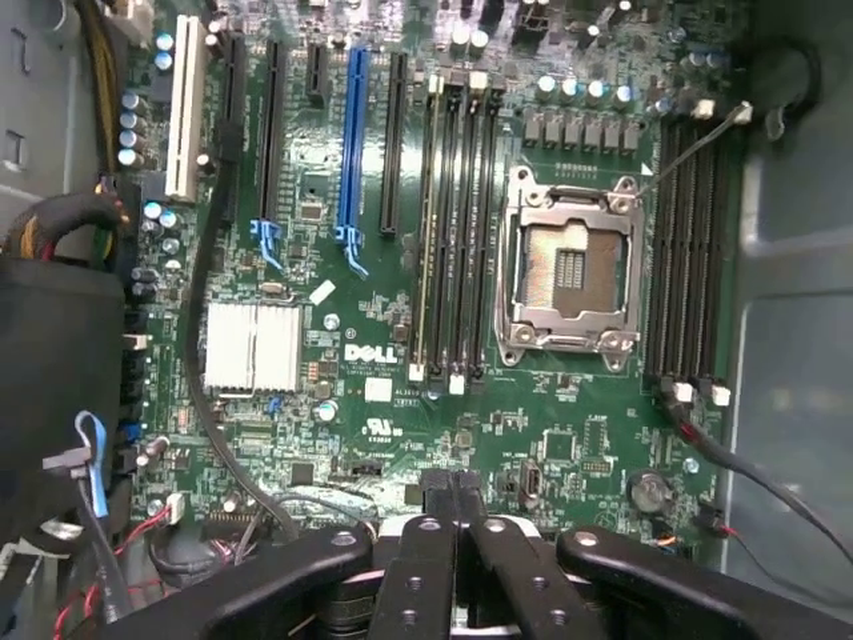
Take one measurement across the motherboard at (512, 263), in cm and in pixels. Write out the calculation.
True size ≈ 31.1 cm
Opposite edges: (139, 250), (732, 271)
Size in the image = √((732 - 139)² + (271 - 250)²) = 593 px
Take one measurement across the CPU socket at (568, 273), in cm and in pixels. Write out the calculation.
True size ≈ 8.4 cm
Opposite edges: (565, 350), (573, 187)
Size in the image = √((573 - 565)² + (350 - 187)²) = 163 px
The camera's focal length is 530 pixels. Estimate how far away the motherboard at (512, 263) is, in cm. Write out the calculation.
Distance = focal length × true size / size in the image = 530 × 31.1 / 593 = 27.8 cm
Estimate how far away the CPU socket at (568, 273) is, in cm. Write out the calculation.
Distance = focal length × true size / size in the image = 530 × 8.4 / 163 = 27.3 cm
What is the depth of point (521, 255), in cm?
27.3
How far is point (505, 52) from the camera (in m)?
0.273
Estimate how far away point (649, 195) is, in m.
0.278
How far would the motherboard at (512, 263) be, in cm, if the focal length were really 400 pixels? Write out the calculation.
Distance = focal length × true size / size in the image = 400 × 31.1 / 593 = 21.0 cm
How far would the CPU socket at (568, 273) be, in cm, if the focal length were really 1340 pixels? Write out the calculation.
Distance = focal length × true size / size in the image = 1340 × 8.4 / 163 = 69.1 cm
